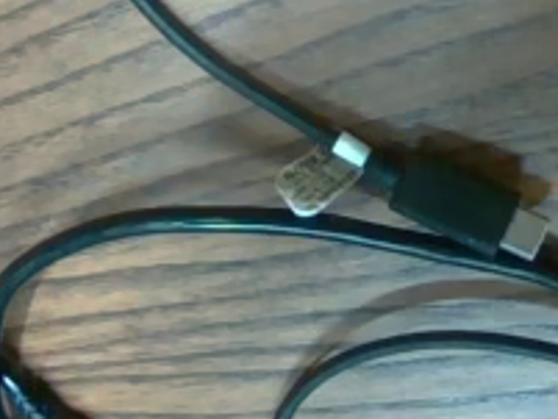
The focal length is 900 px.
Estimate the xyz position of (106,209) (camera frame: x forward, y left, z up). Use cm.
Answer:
(18.7, 3.5, 0.0)

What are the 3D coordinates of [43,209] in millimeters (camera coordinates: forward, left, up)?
(191, 49, 0)

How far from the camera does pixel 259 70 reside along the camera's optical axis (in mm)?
166

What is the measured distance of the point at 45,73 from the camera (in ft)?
0.588

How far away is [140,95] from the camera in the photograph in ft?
0.575

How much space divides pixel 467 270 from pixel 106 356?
0.273ft

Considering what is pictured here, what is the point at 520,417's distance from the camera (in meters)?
0.178

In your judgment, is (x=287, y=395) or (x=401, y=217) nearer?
(x=401, y=217)

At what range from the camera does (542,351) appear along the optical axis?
0.556 ft

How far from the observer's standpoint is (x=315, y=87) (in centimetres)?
16.5

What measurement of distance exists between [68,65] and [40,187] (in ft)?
0.092

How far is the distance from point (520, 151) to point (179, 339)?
8.3 centimetres

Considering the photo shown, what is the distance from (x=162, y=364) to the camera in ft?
0.651

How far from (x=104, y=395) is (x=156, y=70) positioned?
0.078 meters

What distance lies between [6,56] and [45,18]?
0.013 meters

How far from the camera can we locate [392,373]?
18.3 centimetres

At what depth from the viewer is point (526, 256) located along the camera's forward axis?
158 millimetres

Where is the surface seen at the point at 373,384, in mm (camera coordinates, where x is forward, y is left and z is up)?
(185, -20, -36)

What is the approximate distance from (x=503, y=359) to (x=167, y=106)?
0.082 meters
